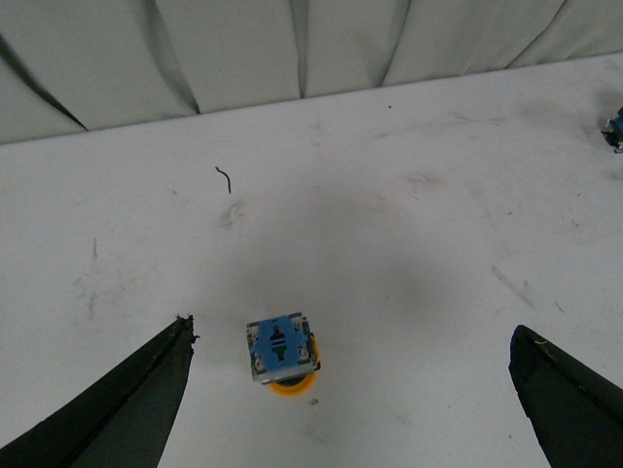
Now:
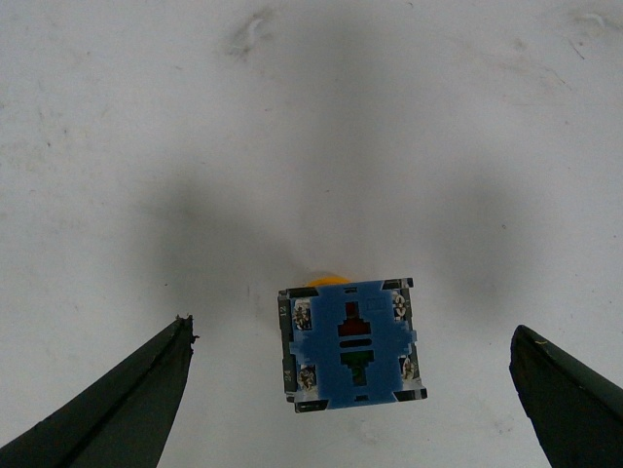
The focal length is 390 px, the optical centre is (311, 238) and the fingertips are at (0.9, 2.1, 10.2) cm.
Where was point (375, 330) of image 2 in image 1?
[286, 336]
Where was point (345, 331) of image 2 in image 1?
[273, 338]
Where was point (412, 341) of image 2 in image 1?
[304, 339]
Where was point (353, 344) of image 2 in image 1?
[277, 343]
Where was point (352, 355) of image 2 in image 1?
[277, 348]
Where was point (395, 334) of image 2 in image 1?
[295, 337]
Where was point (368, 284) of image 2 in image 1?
[282, 317]
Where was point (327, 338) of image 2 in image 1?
[265, 342]
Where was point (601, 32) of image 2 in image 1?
[424, 184]
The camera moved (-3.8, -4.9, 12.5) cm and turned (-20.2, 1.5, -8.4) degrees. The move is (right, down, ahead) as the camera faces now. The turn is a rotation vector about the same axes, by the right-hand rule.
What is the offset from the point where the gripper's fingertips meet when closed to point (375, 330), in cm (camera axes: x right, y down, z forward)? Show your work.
Same point in image 1: (286, 336)
Lens distortion: small
With the camera's turn undone = (286, 336) rotated by (20.2, -1.5, 8.4) degrees = (273, 192)
Parallax in y = 192 − 330 = -138 px
Pixels from centre = 192 − 238 = -46 px
Depth = (focal length × move down − pixels from centre × move ahead) ÷ parallax = (390 × (-4.9) − (-46) × 12.5) ÷ (-138) = (-1911 − (-575)) ÷ (-138) = -1336 ÷ (-138) = 9.7 cm
Right of the camera = (x − centre x) × depth ÷ focal length = (375 − 311) × 9.7 ÷ 390 = 1.6 cm
Down from the camera = (y − centre y) × depth ÷ focal length = (330 − 238) × 9.7 ÷ 390 = 2.3 cm
Offset = (right, down, depth) − fingertips = (1.6, 2.3, 9.7) − (0.9, 2.1, 10.2) = (0.7, 0.2, -0.5) cm
Is that point where the fingertips would close? yes
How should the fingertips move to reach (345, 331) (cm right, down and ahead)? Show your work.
Same point in image 1: (273, 338)
Lens distortion: small
With the camera's turn undone = (273, 338) rotated by (20.2, -1.5, 8.4) degrees = (260, 192)
Parallax in y = 192 − 331 = -139 px
Pixels from centre = 192 − 238 = -46 px
Depth = (focal length × move down − pixels from centre × move ahead) ÷ parallax = (390 × (-4.9) − (-46) × 12.5) ÷ (-139) = (-1911 − (-575)) ÷ (-139) = -1336 ÷ (-139) = 9.6 cm
Right of the camera = (x − centre x) × depth ÷ focal length = (345 − 311) × 9.6 ÷ 390 = 0.8 cm
Down from the camera = (y − centre y) × depth ÷ focal length = (331 − 238) × 9.6 ÷ 390 = 2.3 cm
Offset = (right, down, depth) − fingertips = (0.8, 2.3, 9.6) − (0.9, 2.1, 10.2) = (-0.1, 0.2, -0.6) cm
Is that point where the fingertips would close? yes
